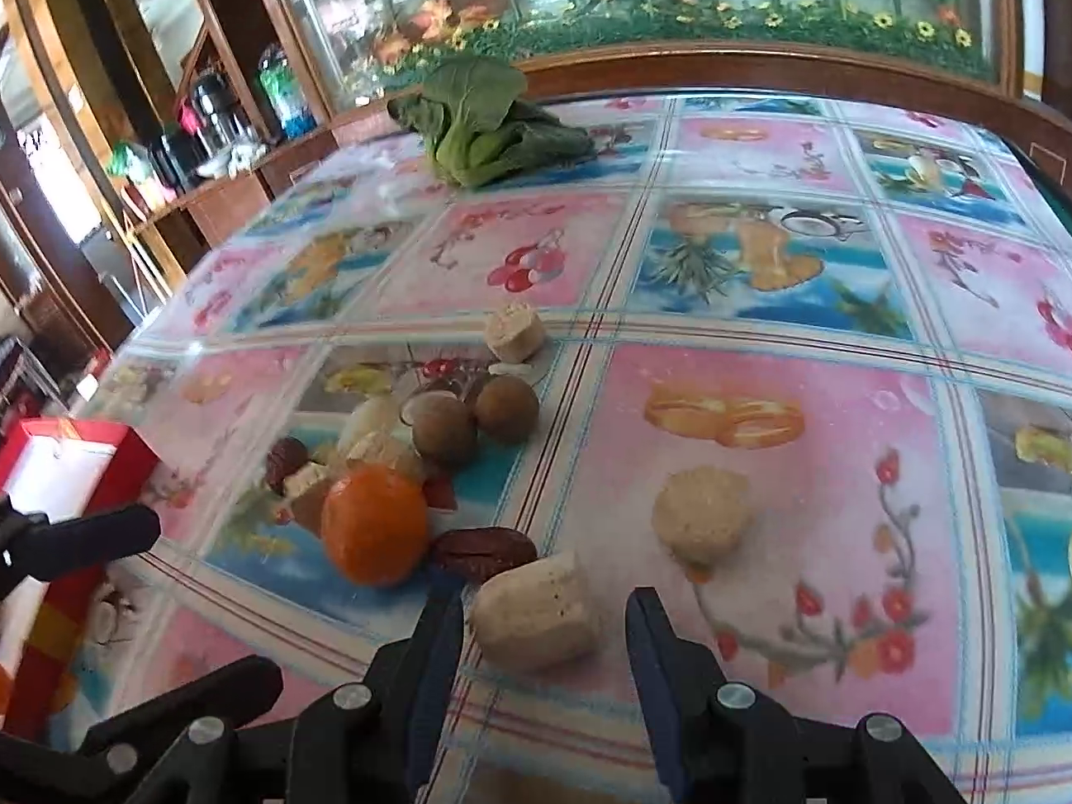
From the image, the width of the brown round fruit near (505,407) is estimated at 2.0 centimeters.
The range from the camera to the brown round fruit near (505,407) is 15.9 centimeters.
